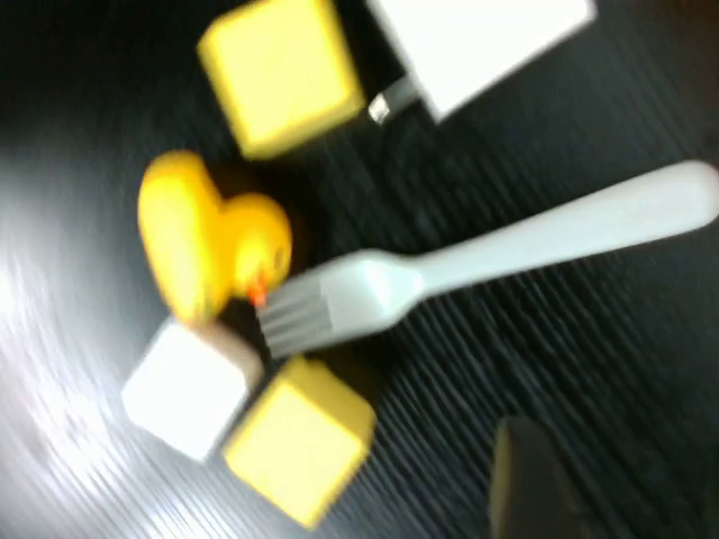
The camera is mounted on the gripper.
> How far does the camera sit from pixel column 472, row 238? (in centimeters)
24.5
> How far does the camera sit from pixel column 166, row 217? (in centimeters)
22.2
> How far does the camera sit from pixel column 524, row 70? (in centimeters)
23.3
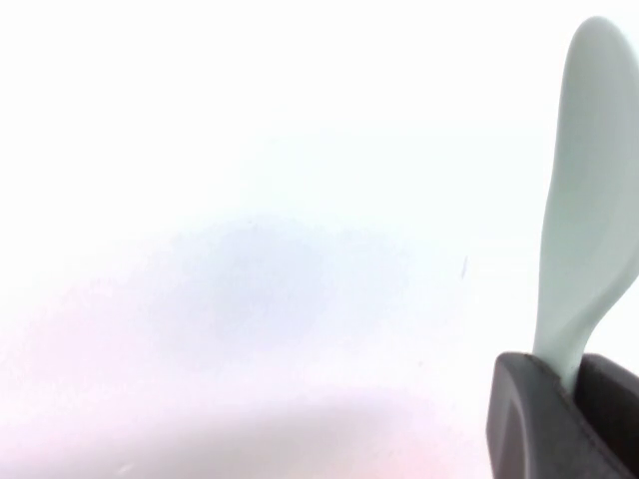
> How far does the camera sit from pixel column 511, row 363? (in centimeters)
10.6
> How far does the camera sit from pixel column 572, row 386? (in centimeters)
10.5
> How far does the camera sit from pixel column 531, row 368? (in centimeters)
10.3
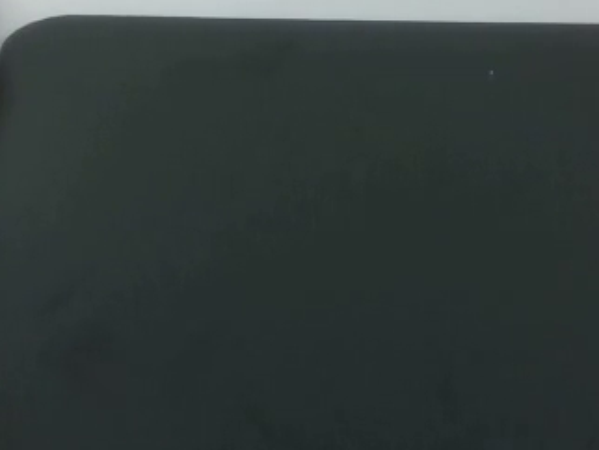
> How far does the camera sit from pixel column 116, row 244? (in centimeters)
42.8
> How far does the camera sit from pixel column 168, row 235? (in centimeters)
43.2
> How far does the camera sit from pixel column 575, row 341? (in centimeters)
39.0
